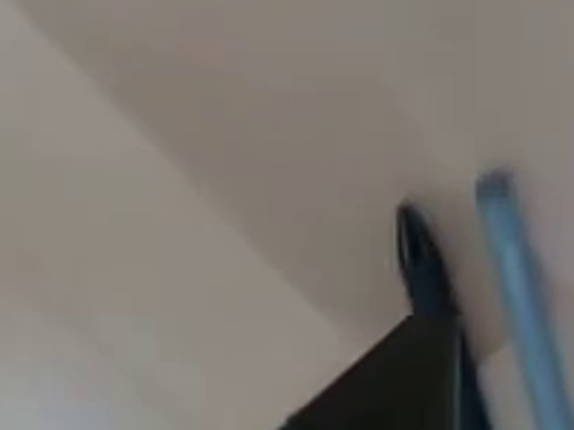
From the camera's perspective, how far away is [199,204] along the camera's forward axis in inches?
8.78

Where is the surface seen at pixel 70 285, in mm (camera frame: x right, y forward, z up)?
(-50, 240, -17)

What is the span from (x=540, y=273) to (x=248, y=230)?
68 millimetres

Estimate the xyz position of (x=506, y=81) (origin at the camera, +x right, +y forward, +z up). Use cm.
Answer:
(4.7, 19.4, 2.9)

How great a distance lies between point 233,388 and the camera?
9.36 inches

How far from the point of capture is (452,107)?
0.199m

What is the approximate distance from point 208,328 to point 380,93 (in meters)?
0.073

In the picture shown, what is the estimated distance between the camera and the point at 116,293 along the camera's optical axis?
23.7cm

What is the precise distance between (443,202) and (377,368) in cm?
12.5

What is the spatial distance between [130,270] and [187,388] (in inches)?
1.31

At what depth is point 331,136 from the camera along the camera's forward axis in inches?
8.21

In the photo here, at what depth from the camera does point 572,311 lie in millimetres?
206

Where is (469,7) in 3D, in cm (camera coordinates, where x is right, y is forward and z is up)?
(3.8, 19.1, 4.4)

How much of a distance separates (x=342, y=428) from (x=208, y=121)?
14.8 cm

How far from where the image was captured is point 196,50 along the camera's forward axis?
0.691 ft

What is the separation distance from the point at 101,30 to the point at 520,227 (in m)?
0.102

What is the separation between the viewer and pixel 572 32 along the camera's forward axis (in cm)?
18.6

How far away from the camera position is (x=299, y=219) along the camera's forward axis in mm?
217
